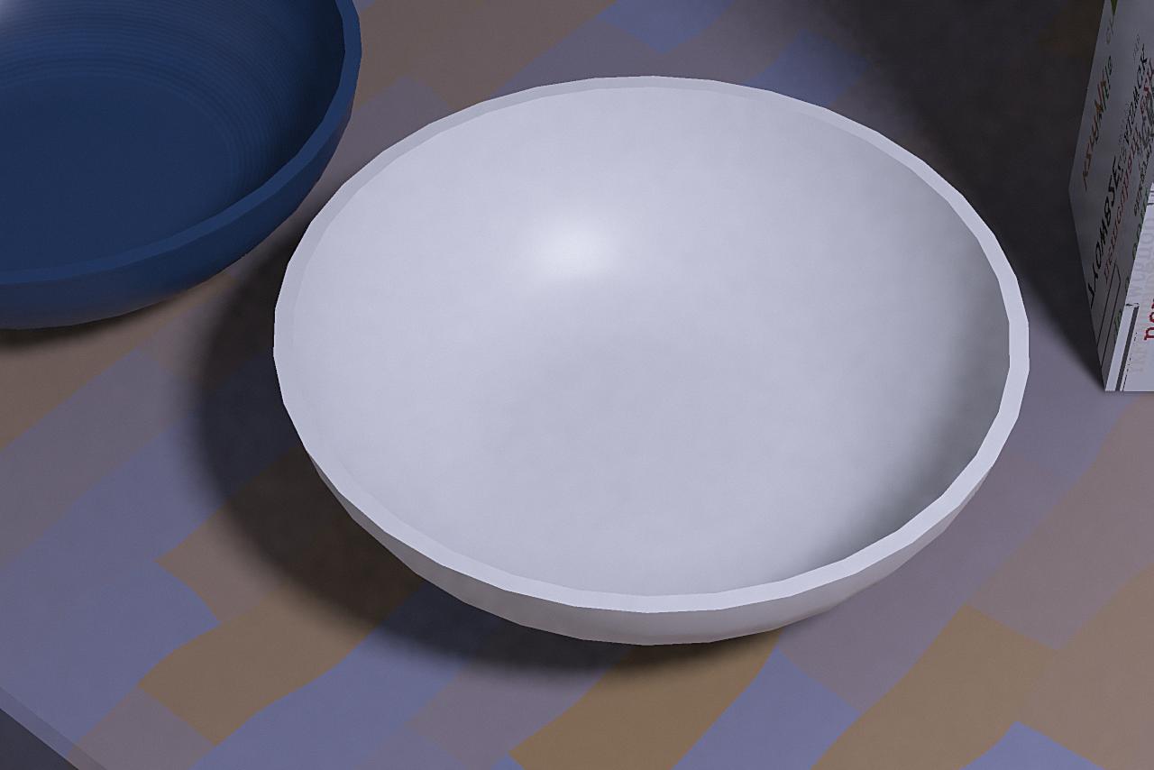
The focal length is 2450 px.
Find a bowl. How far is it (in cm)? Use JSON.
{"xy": [651, 356], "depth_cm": 42.4}
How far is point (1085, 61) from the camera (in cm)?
48.6
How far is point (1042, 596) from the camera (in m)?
0.39
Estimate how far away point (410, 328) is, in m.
0.42
